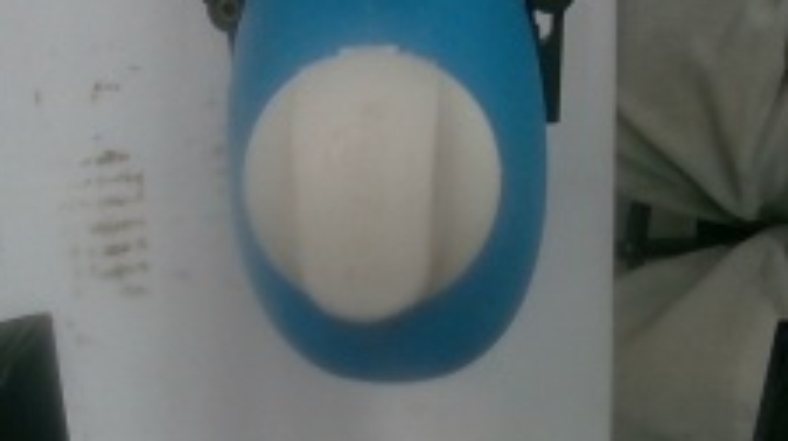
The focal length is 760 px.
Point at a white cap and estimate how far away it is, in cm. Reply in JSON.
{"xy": [372, 155], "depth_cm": 8.5}
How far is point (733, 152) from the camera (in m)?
0.467
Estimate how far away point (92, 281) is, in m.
0.382
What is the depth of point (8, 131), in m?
0.378
